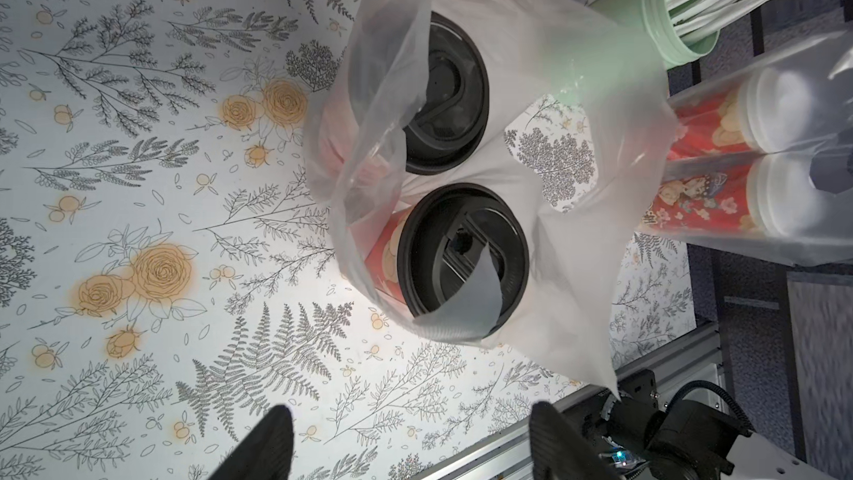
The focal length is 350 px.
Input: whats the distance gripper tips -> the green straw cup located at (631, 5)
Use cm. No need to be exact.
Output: 44 centimetres
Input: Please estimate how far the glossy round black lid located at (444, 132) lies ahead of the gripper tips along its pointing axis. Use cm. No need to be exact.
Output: 13 centimetres
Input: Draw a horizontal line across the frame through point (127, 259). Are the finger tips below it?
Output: yes
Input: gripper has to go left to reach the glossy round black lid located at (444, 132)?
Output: no
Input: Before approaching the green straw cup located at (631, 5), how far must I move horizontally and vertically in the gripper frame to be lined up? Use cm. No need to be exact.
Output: 23 centimetres to the right; 11 centimetres up
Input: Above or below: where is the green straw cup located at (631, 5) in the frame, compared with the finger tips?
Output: above
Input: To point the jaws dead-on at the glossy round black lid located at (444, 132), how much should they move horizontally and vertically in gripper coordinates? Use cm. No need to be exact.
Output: 2 centimetres to the right; 4 centimetres up
